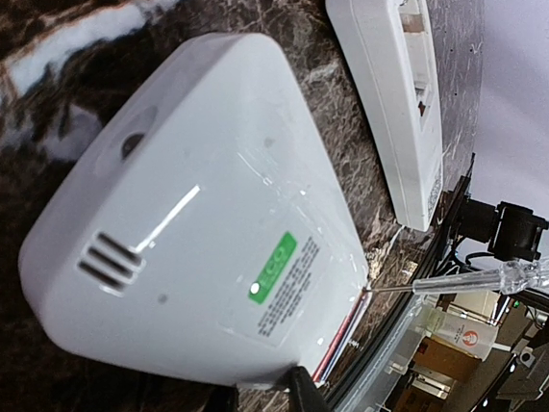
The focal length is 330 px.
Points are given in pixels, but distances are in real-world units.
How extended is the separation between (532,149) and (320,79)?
0.673 meters

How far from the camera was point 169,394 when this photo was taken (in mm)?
76

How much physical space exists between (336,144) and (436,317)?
76.7cm

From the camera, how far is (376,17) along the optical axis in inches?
2.83

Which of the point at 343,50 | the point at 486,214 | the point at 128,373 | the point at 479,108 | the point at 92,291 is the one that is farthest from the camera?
the point at 479,108

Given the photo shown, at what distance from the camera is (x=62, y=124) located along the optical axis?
0.134 ft

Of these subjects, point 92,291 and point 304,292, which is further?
point 304,292

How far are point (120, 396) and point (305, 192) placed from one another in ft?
0.207

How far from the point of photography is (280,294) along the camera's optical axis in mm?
69

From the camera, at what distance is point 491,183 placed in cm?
62.4

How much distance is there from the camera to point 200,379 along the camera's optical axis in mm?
60

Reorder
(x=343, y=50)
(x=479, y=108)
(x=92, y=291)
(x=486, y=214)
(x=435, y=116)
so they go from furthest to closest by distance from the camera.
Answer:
(x=479, y=108), (x=486, y=214), (x=435, y=116), (x=343, y=50), (x=92, y=291)

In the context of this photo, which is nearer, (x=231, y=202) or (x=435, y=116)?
(x=231, y=202)

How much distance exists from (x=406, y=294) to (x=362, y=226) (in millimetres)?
208

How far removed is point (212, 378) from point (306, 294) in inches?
1.21

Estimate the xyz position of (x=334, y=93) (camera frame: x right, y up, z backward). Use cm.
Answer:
(1.9, 3.5, -9.8)

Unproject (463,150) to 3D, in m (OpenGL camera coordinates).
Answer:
(0.272, 0.079, -0.417)

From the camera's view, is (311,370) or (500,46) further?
(500,46)

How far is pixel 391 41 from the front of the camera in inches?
3.01

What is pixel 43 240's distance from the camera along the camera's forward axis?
1.38 inches

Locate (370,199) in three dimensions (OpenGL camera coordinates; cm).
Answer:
(4.4, 0.3, -14.6)

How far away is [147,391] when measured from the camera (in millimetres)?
69
